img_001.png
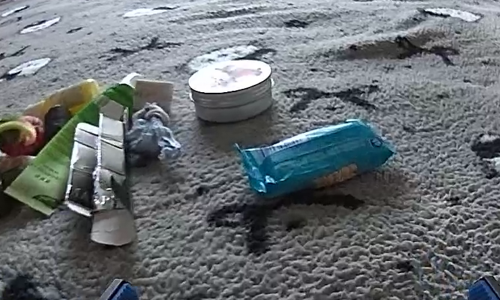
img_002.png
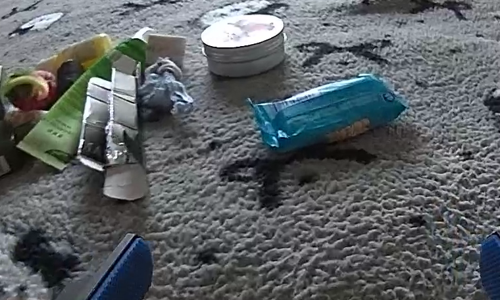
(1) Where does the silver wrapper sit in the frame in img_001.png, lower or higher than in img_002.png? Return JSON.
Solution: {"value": "lower"}
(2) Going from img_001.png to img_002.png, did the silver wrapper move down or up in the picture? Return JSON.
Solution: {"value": "up"}
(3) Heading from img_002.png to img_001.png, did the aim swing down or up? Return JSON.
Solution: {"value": "up"}
